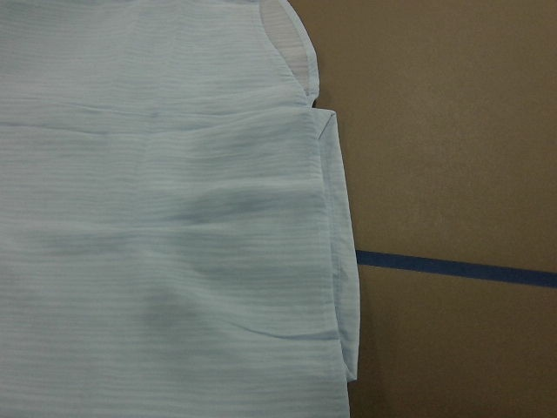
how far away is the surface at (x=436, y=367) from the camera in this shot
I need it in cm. 24.3
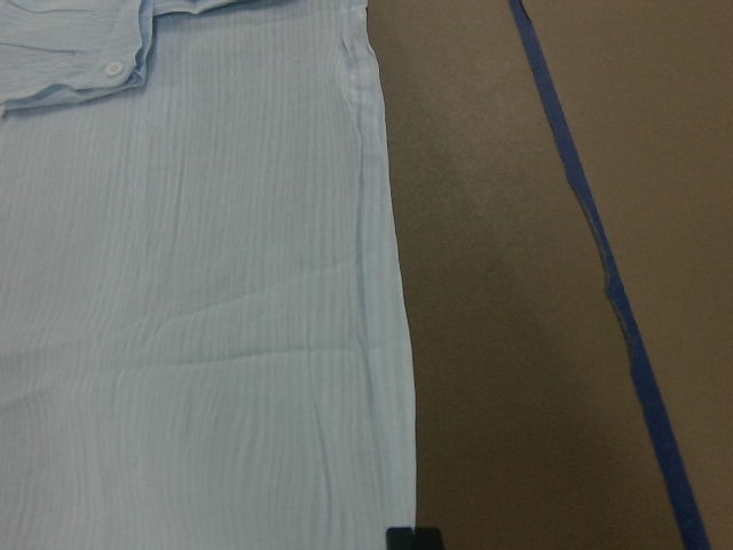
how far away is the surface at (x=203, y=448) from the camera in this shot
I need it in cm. 25.7
